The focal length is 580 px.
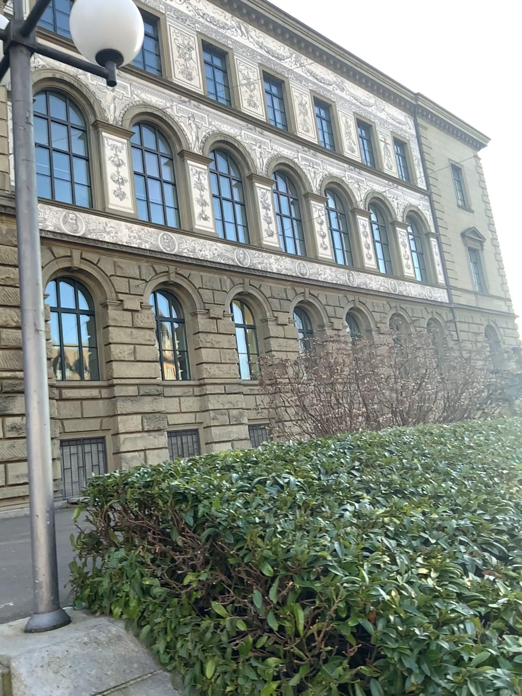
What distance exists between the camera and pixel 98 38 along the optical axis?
3.74 metres

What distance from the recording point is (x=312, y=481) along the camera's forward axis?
2.66 m

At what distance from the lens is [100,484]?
314cm

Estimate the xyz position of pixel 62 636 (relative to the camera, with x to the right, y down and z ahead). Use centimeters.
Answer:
(-87, 131, 256)

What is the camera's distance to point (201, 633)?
7.46 ft

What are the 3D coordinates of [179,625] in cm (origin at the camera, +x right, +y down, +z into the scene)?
(-33, 117, 238)

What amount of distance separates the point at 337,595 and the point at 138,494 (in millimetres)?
1208

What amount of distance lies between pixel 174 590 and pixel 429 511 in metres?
1.15

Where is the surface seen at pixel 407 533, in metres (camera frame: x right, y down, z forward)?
(0.59, 0.77, 2.31)

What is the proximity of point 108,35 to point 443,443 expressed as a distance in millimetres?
3336

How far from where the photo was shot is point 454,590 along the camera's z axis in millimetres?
1978

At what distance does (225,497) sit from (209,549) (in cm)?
22

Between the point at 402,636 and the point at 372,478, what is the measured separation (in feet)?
3.37

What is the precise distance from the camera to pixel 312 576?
2.09 m

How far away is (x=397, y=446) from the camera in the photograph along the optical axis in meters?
3.35

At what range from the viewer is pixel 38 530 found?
2.80 m

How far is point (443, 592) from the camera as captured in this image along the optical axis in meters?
1.97
